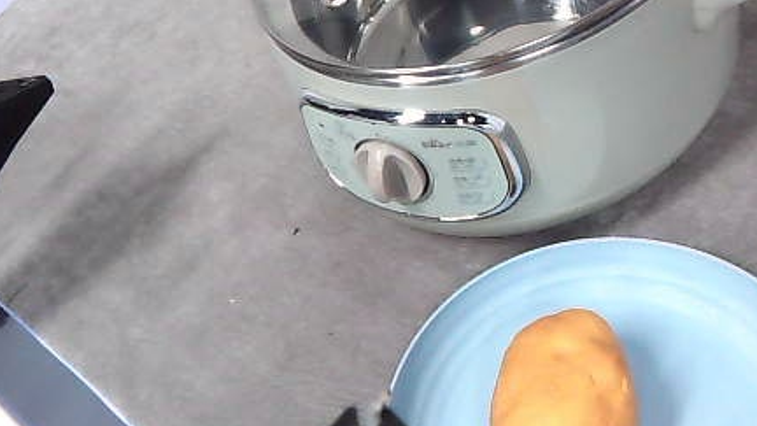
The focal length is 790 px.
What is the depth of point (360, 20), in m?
0.465
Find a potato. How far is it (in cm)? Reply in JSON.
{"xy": [566, 404], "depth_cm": 31.8}
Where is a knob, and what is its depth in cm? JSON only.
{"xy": [391, 170], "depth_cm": 38.1}
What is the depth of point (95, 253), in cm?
55.3
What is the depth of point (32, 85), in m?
0.470
